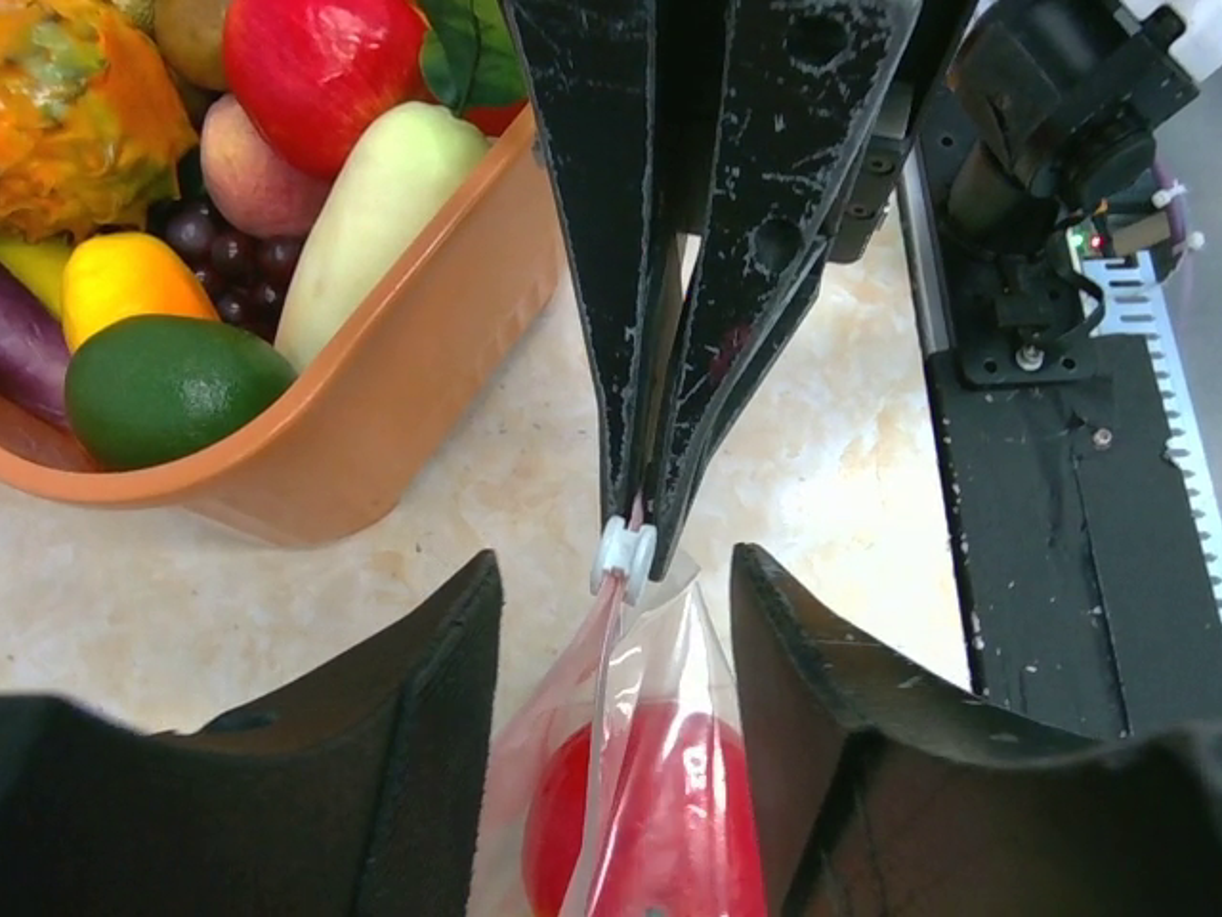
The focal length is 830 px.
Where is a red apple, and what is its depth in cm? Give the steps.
Pixel: (323, 56)
Edges: (231, 89), (426, 89)
Size in the image = 426 − 231 = 195 px
Physical size ≈ 7.4 cm
Distance from the camera = focal length × physical size / size in the image = 830 × 7.4 / 195 = 31.5 cm
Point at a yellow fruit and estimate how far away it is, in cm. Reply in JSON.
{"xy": [126, 277], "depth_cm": 33.0}
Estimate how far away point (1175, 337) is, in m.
0.435
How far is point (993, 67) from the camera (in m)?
0.343
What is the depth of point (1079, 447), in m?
0.414
